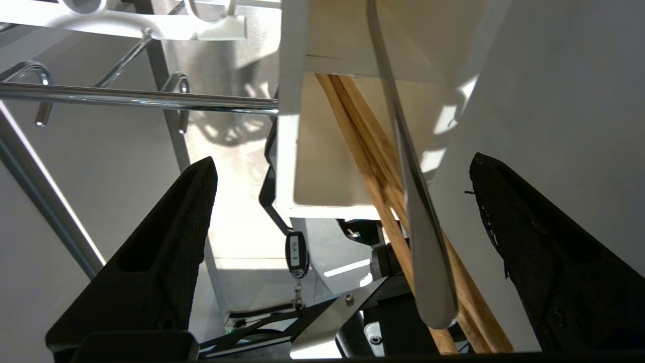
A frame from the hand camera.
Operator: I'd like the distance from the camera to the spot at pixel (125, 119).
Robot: 56.2 centimeters
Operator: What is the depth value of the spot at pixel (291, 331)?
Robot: 38.1 centimeters
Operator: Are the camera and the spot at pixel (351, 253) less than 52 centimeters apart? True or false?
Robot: false
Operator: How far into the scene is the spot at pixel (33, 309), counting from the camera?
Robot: 35.7 centimeters
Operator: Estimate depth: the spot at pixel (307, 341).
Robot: 36.2 centimeters
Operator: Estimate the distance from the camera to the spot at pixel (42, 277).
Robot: 36.9 centimeters
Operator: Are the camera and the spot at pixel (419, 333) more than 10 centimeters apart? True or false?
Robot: true
